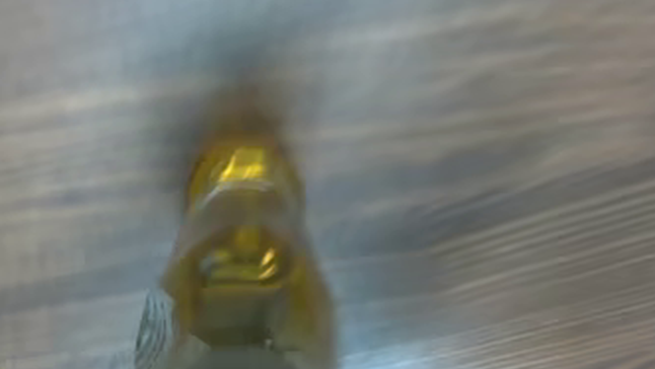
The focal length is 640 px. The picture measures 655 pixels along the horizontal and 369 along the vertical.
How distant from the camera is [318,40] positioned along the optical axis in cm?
24.5

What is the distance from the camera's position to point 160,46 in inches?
9.41

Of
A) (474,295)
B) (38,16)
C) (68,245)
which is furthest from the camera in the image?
(474,295)

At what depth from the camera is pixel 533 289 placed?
27.9cm

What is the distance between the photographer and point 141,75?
24.1 centimetres

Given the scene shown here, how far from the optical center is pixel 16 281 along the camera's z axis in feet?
0.834

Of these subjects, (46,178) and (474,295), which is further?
(474,295)

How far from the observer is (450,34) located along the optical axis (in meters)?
0.250

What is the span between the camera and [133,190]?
0.822 ft

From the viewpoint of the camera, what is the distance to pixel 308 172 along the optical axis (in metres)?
0.257

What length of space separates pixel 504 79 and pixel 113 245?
169mm

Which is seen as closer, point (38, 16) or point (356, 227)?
point (38, 16)

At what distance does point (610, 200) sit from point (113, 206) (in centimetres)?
20.5

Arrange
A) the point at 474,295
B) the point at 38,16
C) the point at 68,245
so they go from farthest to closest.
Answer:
the point at 474,295
the point at 68,245
the point at 38,16

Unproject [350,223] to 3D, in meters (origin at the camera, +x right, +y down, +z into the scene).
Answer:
(0.009, 0.016, 0.263)

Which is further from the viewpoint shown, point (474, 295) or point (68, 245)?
point (474, 295)

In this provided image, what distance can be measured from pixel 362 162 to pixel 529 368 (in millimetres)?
121

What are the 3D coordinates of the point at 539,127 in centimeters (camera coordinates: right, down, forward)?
(8.6, -2.3, 26.2)

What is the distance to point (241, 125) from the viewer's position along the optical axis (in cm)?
24.9

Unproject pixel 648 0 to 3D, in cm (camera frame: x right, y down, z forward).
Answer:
(12.7, -7.3, 25.5)

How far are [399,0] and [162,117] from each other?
10.1 cm

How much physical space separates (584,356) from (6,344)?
0.815 ft
